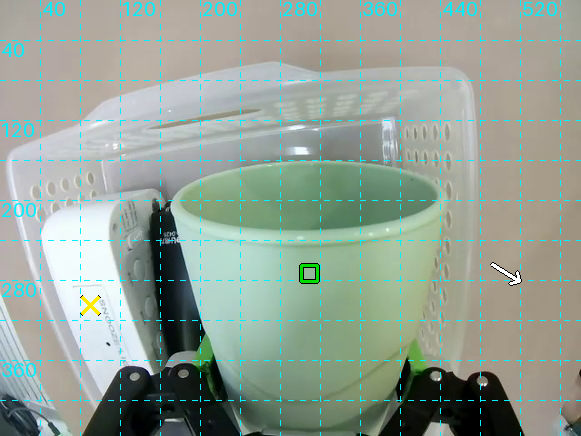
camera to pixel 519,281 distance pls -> 0.196 metres.
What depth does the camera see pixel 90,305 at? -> 0.139 metres.
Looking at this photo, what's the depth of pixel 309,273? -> 0.062 metres.
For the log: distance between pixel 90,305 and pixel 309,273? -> 0.133 metres.
